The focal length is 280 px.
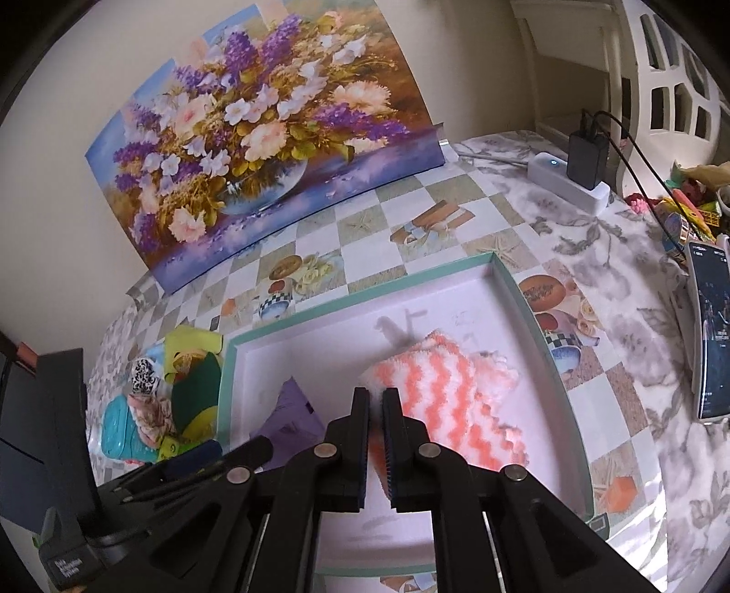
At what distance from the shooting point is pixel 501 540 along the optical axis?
0.05 metres

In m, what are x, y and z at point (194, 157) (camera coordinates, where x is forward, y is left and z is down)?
(0.335, 0.288, -0.269)

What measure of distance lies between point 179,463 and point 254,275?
0.29 m

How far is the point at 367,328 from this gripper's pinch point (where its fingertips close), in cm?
14.4

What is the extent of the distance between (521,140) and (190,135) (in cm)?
56.2

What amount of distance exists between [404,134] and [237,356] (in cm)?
38.4

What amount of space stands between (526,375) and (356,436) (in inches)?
6.63

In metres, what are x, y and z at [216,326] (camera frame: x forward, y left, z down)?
(0.366, 0.224, 0.007)

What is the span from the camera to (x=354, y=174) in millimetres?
387

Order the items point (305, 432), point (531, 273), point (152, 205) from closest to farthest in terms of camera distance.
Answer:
point (305, 432)
point (531, 273)
point (152, 205)

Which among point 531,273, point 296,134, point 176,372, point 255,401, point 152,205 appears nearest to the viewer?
point 531,273

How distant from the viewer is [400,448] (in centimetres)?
8.0

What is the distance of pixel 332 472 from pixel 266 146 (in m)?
0.44

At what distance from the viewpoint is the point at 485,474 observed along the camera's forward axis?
0.224 feet

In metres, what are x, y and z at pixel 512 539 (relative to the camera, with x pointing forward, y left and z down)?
(0.046, -0.034, 0.052)

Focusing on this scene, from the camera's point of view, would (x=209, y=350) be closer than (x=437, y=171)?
Yes

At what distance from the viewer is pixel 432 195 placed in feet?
1.14

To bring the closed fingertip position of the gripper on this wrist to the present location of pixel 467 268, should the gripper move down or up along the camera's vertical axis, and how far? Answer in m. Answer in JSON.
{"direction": "up", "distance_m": 0.086}

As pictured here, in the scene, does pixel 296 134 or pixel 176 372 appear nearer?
pixel 176 372

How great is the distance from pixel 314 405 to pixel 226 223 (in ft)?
1.17

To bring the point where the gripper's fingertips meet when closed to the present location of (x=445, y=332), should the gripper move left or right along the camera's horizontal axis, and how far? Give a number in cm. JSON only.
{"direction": "right", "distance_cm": 6.5}

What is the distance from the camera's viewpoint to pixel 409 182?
38.1 cm

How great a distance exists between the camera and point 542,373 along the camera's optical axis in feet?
0.60

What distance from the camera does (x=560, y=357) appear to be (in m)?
0.19

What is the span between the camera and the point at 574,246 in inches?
9.29

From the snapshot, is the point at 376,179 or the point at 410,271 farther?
the point at 376,179

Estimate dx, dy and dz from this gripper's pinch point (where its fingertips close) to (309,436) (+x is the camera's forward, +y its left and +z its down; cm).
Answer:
(7.7, 4.9, 5.5)
